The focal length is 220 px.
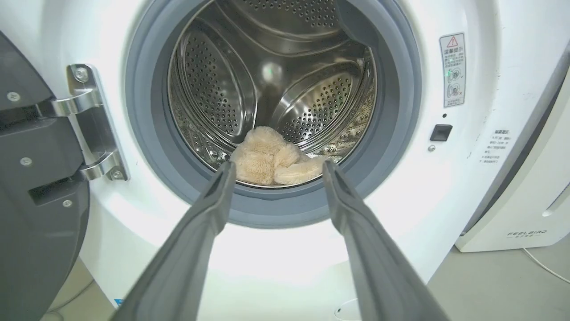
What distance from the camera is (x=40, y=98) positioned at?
18.5cm

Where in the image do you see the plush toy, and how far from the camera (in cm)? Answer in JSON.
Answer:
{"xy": [272, 155], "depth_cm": 43.0}

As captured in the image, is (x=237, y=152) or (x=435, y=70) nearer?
(x=435, y=70)

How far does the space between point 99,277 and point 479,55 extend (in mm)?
621

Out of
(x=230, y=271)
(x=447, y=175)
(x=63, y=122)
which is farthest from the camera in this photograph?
(x=230, y=271)

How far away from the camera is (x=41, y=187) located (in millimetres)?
208

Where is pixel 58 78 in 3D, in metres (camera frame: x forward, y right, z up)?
(0.211, -0.228, 0.079)

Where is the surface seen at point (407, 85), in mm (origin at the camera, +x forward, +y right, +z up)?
(237, 139, 78)

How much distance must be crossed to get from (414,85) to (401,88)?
0.054 ft

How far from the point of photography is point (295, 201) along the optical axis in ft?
1.183

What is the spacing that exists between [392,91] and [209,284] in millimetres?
412

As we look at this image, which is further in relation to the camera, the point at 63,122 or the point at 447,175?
the point at 447,175

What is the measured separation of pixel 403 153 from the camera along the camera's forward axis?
11.11 inches

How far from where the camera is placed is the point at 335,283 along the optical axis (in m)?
0.389

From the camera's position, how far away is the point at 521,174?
1.648 feet

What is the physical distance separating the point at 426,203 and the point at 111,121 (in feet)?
1.387

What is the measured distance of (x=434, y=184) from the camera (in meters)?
0.303

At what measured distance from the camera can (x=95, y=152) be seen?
0.842ft
